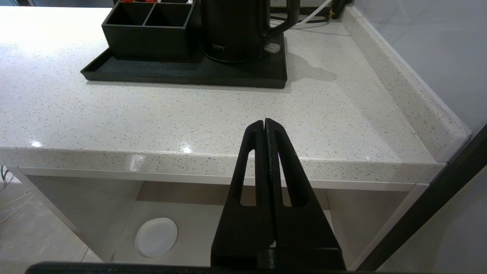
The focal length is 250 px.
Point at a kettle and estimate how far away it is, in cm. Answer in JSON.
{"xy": [239, 31], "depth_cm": 42.4}
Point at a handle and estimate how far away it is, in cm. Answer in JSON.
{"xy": [293, 19], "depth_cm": 40.8}
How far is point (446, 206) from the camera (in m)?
0.326
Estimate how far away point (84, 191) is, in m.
0.479
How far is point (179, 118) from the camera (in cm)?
35.5
